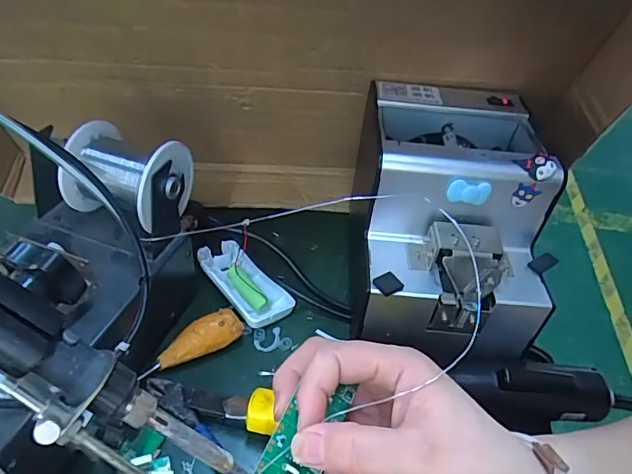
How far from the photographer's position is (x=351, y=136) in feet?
1.521

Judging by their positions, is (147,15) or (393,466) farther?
(147,15)

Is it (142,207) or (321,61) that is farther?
(321,61)

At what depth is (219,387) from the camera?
337 mm

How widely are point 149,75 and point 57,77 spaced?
7.5 centimetres

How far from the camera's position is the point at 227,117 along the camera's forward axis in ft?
1.433

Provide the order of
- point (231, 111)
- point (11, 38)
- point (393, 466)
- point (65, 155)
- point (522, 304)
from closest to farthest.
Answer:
point (393, 466), point (65, 155), point (522, 304), point (11, 38), point (231, 111)

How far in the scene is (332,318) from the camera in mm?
390

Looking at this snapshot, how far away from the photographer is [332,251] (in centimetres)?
45.0

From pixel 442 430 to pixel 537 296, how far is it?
0.481ft

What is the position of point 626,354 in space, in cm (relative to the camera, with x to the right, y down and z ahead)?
(86.7, 32.8, 131.1)

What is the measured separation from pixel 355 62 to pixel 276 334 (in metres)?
0.226

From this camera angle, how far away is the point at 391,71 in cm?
39.0

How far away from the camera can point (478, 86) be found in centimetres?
39.5

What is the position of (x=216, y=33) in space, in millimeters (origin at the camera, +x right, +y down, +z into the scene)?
(-73, -151, 347)

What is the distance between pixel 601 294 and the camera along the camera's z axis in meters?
1.416

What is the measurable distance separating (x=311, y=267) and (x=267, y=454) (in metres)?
0.218

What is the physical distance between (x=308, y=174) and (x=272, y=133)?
0.067 meters

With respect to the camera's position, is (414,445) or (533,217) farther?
(533,217)

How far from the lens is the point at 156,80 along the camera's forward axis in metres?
0.389

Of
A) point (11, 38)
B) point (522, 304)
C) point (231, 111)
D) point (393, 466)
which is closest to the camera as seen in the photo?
point (393, 466)

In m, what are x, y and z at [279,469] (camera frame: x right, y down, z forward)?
(-0.017, 0.109, 0.221)

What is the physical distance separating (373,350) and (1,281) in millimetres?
167
